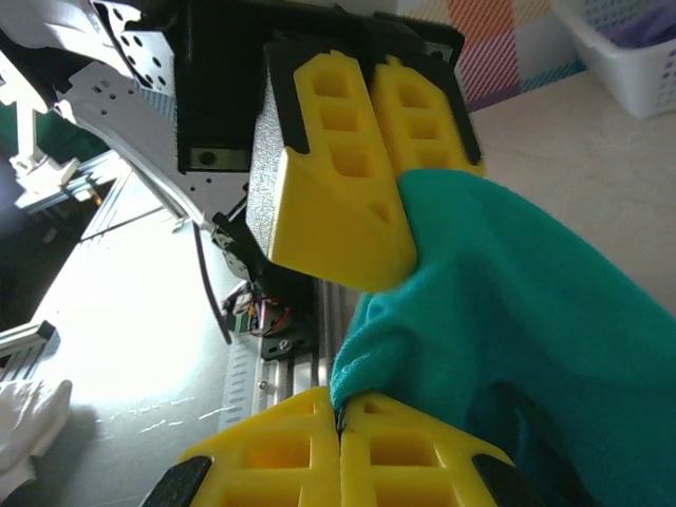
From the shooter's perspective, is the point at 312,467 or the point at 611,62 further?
the point at 611,62

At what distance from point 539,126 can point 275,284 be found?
412 millimetres

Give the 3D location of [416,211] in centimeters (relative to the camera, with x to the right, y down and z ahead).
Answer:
(1.9, -1.0, 9.3)

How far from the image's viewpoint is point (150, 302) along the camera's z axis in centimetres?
65.2

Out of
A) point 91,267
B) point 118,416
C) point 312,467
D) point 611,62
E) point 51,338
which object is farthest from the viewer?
point 91,267

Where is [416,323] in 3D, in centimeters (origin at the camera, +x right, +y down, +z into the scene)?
(1.7, 1.4, 8.6)

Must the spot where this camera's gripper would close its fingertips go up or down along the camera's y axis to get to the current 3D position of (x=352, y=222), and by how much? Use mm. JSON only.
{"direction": "up", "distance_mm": 42}

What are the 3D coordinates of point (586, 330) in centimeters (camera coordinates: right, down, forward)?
(5.2, 1.5, 8.5)

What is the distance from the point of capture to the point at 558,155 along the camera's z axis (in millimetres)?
507

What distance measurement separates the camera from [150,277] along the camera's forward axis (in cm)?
70.1

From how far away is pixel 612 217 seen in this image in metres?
0.419

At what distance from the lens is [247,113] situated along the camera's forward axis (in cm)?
13.6

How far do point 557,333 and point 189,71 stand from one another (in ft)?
0.391

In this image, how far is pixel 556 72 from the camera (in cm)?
65.7

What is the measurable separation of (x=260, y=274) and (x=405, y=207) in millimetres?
374

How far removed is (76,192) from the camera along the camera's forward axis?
45.45 inches

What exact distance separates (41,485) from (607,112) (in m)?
0.829

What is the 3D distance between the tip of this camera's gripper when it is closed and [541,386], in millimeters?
46

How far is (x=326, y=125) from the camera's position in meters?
0.101

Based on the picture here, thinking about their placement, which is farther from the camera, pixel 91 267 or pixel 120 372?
pixel 91 267

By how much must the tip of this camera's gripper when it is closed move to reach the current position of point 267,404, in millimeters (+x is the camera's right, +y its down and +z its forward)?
(-70, 122, 343)

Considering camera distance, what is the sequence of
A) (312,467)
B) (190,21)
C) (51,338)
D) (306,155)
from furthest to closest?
(51,338) → (190,21) → (306,155) → (312,467)

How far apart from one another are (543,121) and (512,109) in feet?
0.200

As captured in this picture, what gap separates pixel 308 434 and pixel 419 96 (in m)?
0.090

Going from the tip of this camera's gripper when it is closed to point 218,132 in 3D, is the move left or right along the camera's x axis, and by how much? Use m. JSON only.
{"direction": "left", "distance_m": 0.040}

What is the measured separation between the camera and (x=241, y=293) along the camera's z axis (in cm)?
56.6

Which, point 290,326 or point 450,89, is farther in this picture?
point 290,326
